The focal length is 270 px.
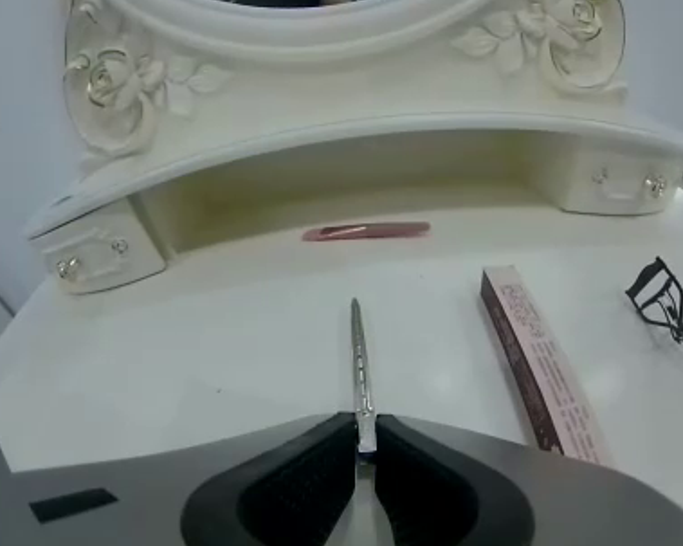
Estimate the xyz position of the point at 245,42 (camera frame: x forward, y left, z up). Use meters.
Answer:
(0.212, 0.095, 0.218)

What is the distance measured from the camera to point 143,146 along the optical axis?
27.7 cm

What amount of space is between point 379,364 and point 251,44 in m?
0.296

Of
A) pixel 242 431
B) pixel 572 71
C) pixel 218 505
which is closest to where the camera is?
pixel 218 505

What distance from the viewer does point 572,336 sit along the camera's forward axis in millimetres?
117

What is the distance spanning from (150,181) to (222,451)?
0.671 ft

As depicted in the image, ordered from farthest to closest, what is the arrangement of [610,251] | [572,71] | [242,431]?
[572,71], [610,251], [242,431]

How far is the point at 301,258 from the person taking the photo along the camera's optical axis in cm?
21.7

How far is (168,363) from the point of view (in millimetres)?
158

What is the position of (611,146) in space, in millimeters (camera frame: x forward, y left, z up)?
(155, -224, 111)

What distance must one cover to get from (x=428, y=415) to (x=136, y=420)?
0.526 feet

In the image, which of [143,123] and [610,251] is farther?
[143,123]

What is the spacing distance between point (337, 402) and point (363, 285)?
8.1cm

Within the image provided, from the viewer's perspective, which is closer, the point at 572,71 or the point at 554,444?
the point at 554,444

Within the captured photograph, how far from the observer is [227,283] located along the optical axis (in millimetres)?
210

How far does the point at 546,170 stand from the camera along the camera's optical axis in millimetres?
219

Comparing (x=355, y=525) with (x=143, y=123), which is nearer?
(x=355, y=525)

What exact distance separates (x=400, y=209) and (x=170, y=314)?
0.217m

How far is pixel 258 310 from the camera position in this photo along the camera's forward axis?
18.0 centimetres

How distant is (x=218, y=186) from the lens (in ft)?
1.002

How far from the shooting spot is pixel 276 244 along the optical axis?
0.794 feet

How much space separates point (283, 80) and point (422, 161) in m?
0.169

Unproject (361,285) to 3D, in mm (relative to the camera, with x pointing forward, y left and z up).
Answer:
(181, -13, -8)
